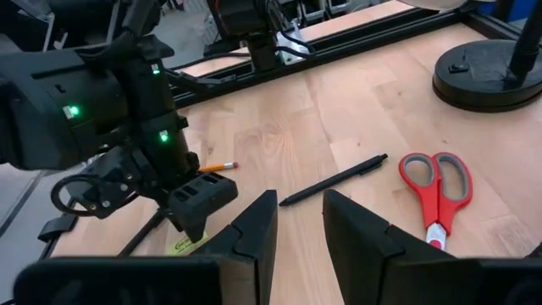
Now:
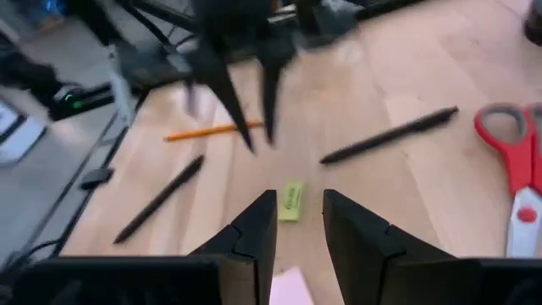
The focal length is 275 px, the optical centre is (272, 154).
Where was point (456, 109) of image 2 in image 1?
[385, 156]
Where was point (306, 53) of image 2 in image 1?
[262, 98]
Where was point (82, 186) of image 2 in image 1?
[41, 238]
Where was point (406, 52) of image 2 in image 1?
[346, 100]
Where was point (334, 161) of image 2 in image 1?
[291, 203]
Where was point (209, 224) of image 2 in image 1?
hidden
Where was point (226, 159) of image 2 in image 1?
hidden
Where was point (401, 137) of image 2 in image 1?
[345, 180]
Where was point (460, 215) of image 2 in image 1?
hidden
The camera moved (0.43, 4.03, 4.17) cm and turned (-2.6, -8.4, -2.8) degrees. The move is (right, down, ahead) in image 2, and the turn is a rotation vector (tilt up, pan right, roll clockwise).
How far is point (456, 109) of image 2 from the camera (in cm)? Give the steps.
Match in image 1: (385, 156)
Lens distortion: small
Corrected for the turn = (385, 156) rotated by (2.6, 8.4, 2.8) degrees = (436, 150)
Disparity in y = 150 - 109 = 41 px
Pixels from centre = 150 - 154 = -4 px
Depth = (focal length × move down - pixels from centre × move ahead) / disparity = (275 × 4.03 - (-4) × 4.17) / 41 = (1108.25 - (-16.68)) / 41 = 1124.93 / 41 = 27.4 cm
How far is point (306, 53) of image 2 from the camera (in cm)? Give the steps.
Match in image 1: (262, 98)
Lens distortion: small
Corrected for the turn = (262, 98) rotated by (2.6, 8.4, 2.8) degrees = (306, 85)
Disparity in y = 85 - 53 = 32 px
Pixels from centre = 85 - 154 = -69 px
Depth = (focal length × move down - pixels from centre × move ahead) / disparity = (275 × 4.03 - (-69) × 4.17) / 32 = (1108.25 - (-287.73)) / 32 = 1395.98 / 32 = 43.6 cm
